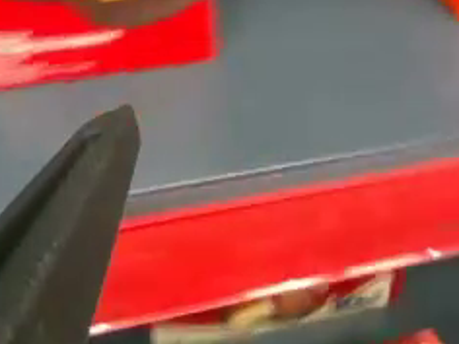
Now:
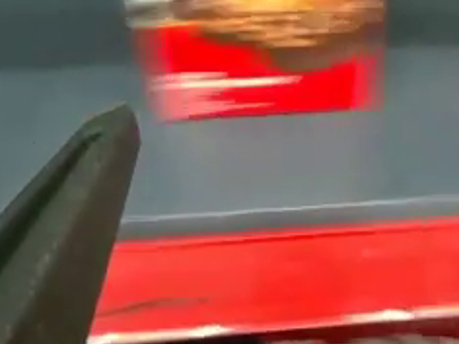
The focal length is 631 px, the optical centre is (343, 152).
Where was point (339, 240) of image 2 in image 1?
[183, 222]
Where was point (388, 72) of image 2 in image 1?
[230, 14]
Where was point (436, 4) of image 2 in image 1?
out of view
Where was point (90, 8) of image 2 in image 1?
out of view
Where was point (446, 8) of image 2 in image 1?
out of view
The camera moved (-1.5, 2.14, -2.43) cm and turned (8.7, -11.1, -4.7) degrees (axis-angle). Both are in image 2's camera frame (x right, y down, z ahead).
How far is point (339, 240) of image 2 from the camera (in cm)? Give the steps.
Match in image 1: (183, 222)
Lens distortion: small
Without the rotation = (183, 222) rotated by (-8.7, 11.1, 4.7) degrees = (297, 309)
Shift in y = 309 − 240 = 69 px
Pixels from centre = 309 − 152 = 157 px
Depth = (focal length × move down − pixels from centre × move ahead) / shift = (631 × 2.14 − 157 × (-2.43)) / 69 = (1350.34 − (-381.51)) / 69 = 1731.85 / 69 = 25.1 cm
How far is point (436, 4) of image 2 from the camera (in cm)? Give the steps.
Match in image 1: out of view, so can't triangulate
Depth by eye ≈ 42.1 cm
